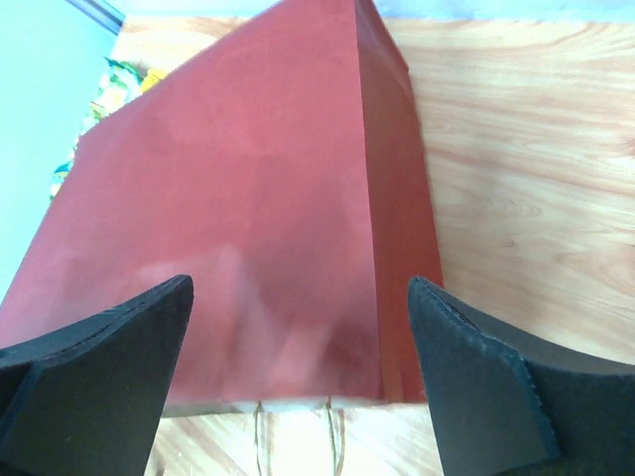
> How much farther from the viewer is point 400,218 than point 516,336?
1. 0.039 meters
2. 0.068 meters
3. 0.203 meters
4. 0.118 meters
4
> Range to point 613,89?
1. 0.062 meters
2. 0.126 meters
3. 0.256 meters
3
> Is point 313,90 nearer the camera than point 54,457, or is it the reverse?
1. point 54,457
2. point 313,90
1
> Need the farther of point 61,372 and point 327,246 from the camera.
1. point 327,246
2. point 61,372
1
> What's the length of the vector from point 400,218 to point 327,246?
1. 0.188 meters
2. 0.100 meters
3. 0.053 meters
3
